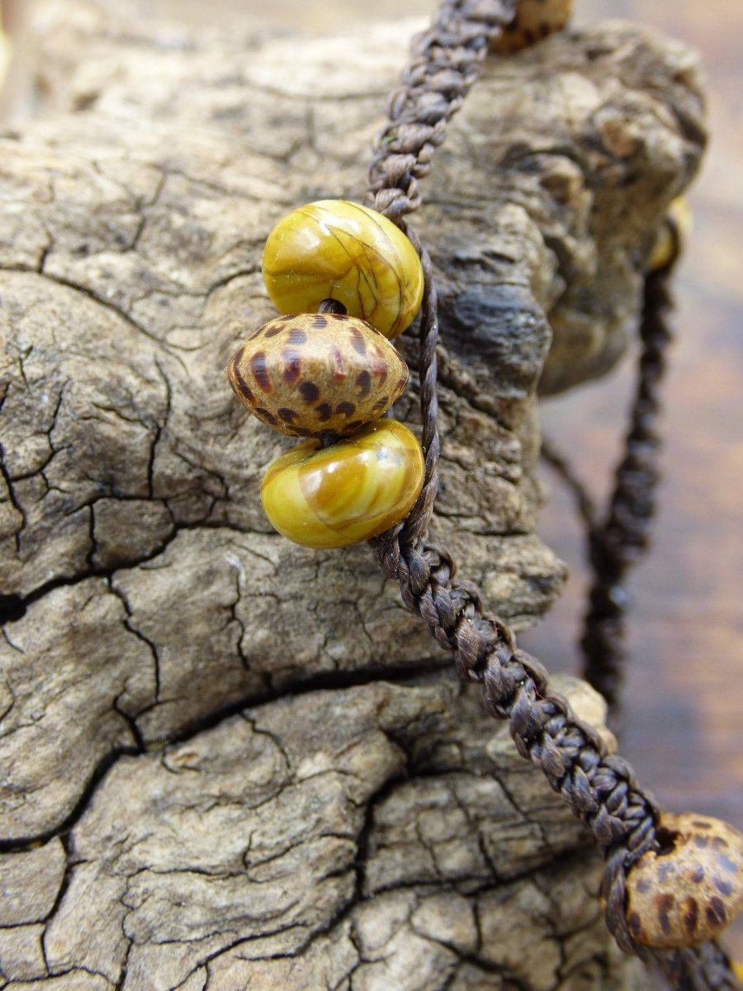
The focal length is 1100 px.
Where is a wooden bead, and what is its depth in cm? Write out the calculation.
Pixel: (316, 375)
Opposite edges: (227, 372), (407, 375)
Size in the image = sqrt((407 - 227)**2 + (375 - 372)**2) = 180 px
Actual size ~ 1.1 cm
Distance from the camera = focal length * actual size / size in the image = 1100 * 1.1 / 180 = 6.7 cm
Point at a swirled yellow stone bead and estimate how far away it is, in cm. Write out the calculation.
Pixel: (343, 486)
Opposite edges: (267, 515), (421, 457)
Size in the image = sqrt((421 - 267)**2 + (515 - 457)**2) = 165 px
Actual size ~ 1.0 cm
Distance from the camera = focal length * actual size / size in the image = 1100 * 1.0 / 165 = 6.7 cm
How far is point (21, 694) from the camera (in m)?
0.071
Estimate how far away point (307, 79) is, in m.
0.098
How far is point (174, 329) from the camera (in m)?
0.079
